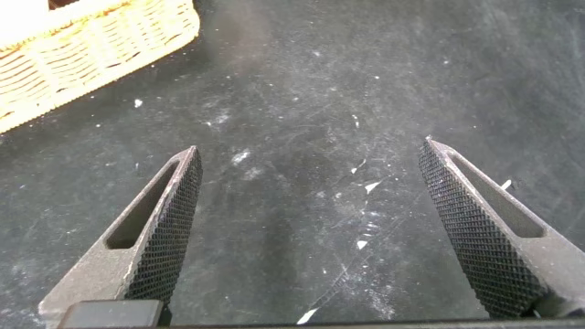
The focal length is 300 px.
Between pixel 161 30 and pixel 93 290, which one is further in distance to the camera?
pixel 161 30

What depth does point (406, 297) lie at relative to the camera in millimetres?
212

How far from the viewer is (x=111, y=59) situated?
0.212 meters

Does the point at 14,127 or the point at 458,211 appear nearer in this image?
the point at 458,211

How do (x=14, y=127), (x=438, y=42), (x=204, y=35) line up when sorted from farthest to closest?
(x=438, y=42) > (x=204, y=35) > (x=14, y=127)

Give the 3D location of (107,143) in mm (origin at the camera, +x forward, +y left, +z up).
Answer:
(212, 129, 15)

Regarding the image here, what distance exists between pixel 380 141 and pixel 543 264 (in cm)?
19.5

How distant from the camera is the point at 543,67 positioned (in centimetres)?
32.8

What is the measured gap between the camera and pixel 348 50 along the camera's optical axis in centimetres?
28.4

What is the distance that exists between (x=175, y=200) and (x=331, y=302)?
0.488ft

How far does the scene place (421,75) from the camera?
0.291 m

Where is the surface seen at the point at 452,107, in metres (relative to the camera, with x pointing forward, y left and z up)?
(0.284, -0.160, 0.054)

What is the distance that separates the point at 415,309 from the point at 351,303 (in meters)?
0.048

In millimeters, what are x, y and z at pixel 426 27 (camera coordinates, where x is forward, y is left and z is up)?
(316, -151, 146)

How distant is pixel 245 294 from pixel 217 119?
0.430 ft

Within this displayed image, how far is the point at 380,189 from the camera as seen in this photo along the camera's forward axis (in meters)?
0.239

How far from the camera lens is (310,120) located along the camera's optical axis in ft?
0.819

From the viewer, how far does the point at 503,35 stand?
0.334 metres

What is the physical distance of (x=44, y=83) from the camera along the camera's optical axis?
7.55 inches

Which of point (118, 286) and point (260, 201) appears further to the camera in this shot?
point (260, 201)

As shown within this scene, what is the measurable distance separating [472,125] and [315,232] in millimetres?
190

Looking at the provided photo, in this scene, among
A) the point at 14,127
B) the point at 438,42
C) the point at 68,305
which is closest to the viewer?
the point at 68,305

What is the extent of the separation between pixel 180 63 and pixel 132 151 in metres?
0.084
